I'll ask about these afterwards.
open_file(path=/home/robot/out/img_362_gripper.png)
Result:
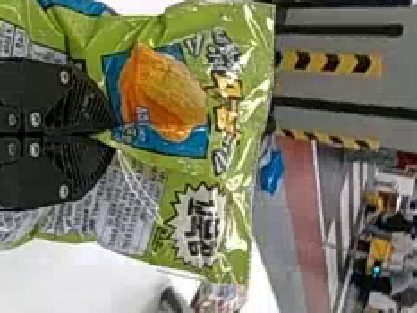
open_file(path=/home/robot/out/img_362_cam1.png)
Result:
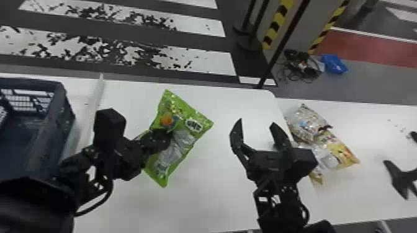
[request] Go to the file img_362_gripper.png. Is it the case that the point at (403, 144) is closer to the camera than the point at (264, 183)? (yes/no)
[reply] Yes.
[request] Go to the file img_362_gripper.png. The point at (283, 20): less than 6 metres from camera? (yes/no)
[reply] Yes.
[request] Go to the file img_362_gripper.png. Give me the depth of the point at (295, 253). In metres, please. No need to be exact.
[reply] 4.3 metres.
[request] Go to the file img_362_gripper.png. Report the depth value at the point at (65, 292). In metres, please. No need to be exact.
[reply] 0.4 metres.
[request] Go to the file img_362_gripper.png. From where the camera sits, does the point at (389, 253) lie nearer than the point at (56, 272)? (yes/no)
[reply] No.
